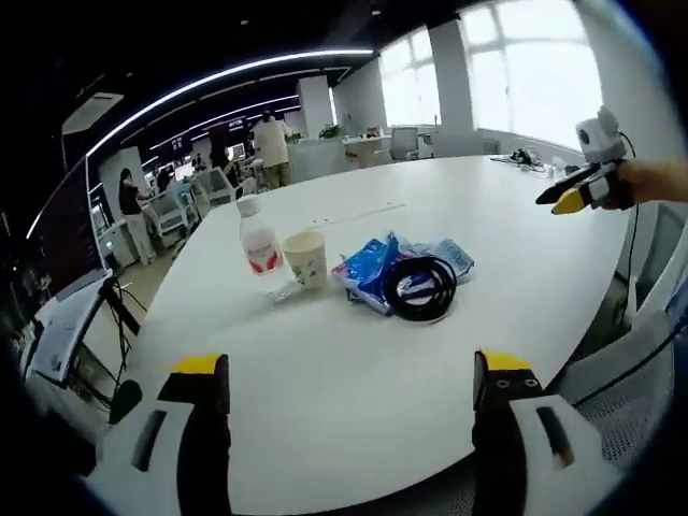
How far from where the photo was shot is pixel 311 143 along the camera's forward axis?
161.6 centimetres

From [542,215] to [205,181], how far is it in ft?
9.90

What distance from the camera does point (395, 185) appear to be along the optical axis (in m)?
0.83

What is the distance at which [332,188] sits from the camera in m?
0.91

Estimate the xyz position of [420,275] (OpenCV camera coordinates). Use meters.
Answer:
(0.110, 0.031, 0.349)

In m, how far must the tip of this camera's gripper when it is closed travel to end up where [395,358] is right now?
0.15

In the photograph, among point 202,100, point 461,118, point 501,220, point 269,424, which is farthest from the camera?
point 202,100

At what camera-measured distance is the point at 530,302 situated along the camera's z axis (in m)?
0.27

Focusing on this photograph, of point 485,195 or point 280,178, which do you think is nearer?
point 485,195

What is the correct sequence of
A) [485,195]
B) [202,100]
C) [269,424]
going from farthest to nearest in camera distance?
[202,100], [485,195], [269,424]

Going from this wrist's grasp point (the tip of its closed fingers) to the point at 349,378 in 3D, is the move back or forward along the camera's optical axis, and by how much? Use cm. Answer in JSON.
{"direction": "forward", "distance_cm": 11.1}

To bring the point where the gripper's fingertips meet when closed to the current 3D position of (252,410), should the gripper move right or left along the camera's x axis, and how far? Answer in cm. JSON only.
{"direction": "left", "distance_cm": 11.4}

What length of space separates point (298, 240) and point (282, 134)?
2606mm

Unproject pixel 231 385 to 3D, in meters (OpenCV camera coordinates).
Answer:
(-0.157, 0.169, 0.231)

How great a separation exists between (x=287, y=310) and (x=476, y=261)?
0.35 m

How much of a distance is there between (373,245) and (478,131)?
2785 mm

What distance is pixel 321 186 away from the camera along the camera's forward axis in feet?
3.13

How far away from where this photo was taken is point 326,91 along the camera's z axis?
4701 millimetres

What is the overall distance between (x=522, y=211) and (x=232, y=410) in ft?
2.64

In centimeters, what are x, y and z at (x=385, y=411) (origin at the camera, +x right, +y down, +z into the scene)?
(3.5, 16.2, 19.5)

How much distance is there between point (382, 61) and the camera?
10.643 feet

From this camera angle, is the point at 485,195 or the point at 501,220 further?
the point at 485,195

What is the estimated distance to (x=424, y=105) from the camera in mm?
2940

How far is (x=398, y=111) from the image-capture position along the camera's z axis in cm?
359.7

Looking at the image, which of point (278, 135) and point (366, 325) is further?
point (278, 135)

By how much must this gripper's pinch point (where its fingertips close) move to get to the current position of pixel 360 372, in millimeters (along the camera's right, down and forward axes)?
(13, 85, 117)

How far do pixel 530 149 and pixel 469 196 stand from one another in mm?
1196
